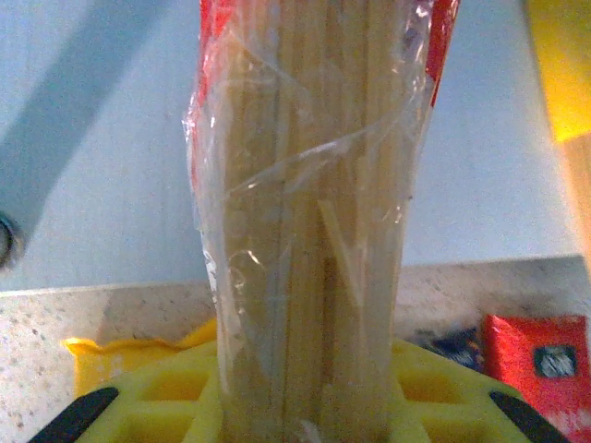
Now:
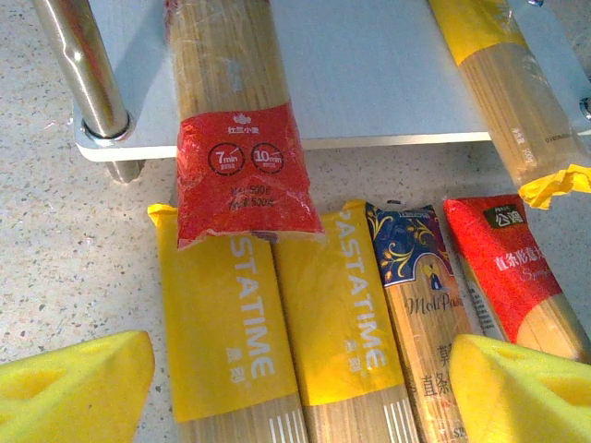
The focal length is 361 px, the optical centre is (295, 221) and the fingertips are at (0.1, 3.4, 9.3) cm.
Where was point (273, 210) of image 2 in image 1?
out of view
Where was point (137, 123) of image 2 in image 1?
[28, 244]
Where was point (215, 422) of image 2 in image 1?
out of view
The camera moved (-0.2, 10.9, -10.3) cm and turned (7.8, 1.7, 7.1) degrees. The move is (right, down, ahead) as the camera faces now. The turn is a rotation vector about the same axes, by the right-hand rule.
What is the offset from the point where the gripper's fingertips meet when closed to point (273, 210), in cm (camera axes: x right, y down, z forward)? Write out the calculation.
Same point in image 1: out of view, so can't triangulate
Estimated depth ≈ 21.5 cm
Right of the camera = (x - centre x) × depth / focal length = (273 - 295) × 21.5 / 361 = -1.3 cm
Down from the camera = (y - centre y) × depth / focal length = (210 - 221) × 21.5 / 361 = -0.7 cm
Offset = (right, down, depth) - fingertips = (-1.3, -0.7, 21.5) - (0.1, 3.4, 9.3) = (-1.4, -4.1, 12.2) cm
If I closed now, would that point be between the fingertips? no
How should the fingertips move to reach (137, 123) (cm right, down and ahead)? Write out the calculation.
Same point in image 1: (28, 244)
Lens distortion: small
With the camera's turn undone = (28, 244) rotated by (-7.8, -1.7, -7.1) degrees = (12, 331)
Parallax in y = 331 - 123 = 208 px
Pixels from centre = 331 - 221 = 110 px
Depth = (focal length × move down - pixels from centre × move ahead) / parallax = (361 × 10.9 - 110 × (-10.3)) / 208 = (3934.9 - (-1133)) / 208 = 5067.9 / 208 = 24.4 cm
Right of the camera ≈ -10.8 cm
Down from the camera ≈ -6.7 cm
Offset = (right, down, depth) - fingertips = (-10.8, -6.7, 24.4) - (0.1, 3.4, 9.3) = (-10.9, -10.1, 15.1) cm
If I closed now, would that point be between the fingertips? no
